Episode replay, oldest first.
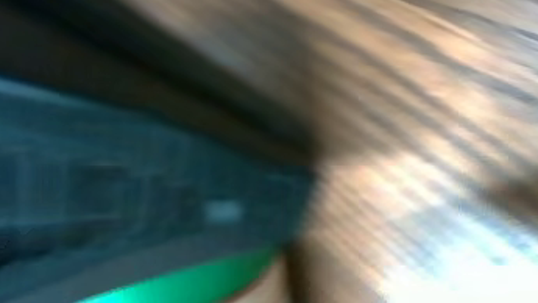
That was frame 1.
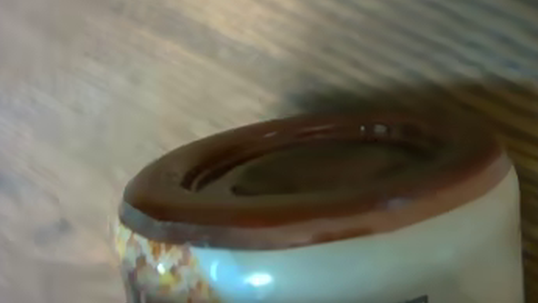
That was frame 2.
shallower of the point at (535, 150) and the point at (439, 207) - the point at (439, 207)
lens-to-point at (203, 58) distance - 14.2 cm
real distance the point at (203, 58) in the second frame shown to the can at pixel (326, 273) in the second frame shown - 9.3 cm
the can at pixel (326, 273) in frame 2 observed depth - 6.2 cm
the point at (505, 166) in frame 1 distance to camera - 10.1 cm
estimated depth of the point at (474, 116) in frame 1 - 10.4 cm
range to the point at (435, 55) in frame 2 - 10.5 cm
